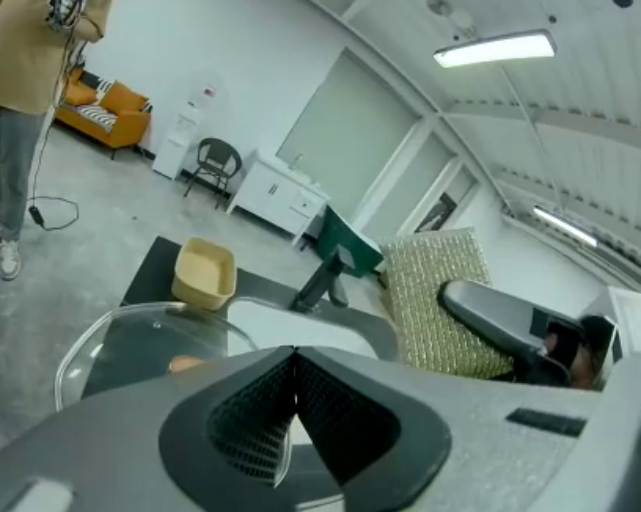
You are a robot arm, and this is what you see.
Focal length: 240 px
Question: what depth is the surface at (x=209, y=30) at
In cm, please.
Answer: Approx. 185.7 cm.

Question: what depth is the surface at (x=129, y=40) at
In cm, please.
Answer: Approx. 157.7 cm.

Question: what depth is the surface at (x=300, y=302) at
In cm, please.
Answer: Approx. 61.7 cm.

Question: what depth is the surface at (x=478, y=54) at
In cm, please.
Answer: Approx. 135.4 cm.

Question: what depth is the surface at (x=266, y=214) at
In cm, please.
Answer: Approx. 280.5 cm.

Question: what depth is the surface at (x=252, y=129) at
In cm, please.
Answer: Approx. 265.7 cm.

